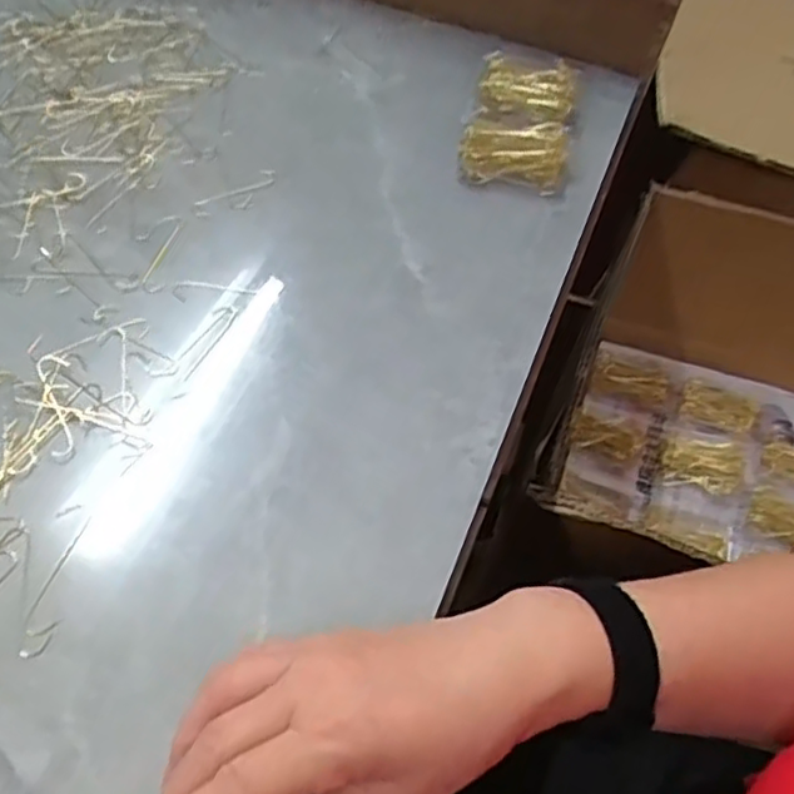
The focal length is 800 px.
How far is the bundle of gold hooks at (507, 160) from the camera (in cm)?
53.2
